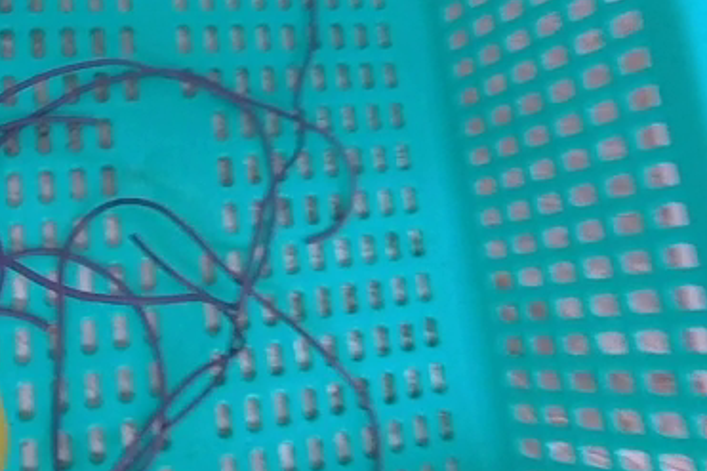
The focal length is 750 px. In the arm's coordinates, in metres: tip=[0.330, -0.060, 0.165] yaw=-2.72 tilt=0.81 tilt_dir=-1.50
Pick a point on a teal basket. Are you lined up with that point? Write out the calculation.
Teal basket: at (551, 285)
Going straight down, the gripper lands at: (212, 386)
Error right in the image ~ 0.096 m
Error up in the image ~ 0.030 m
Image right, in the arm's axes = (cos(yaw), sin(yaw)) = (cos(-2.72), sin(-2.72)) = (-0.912, -0.409)
Image up, in the arm's axes = (-sin(yaw), cos(yaw)) = (0.409, -0.912)
Move = error right * image right + error up * image up = 0.096 * (-0.912, -0.409) + 0.030 * (0.409, -0.912) = (-0.075, -0.067) m
Target = tip + move = (0.330, -0.060) + (-0.075, -0.067) = (0.255, -0.127) m
Length of the move = sqrt((-0.075)**2 + (-0.067)**2) = 0.101 m
Lined up (within 0.02 m)? 0.101 >= 0.02, so no
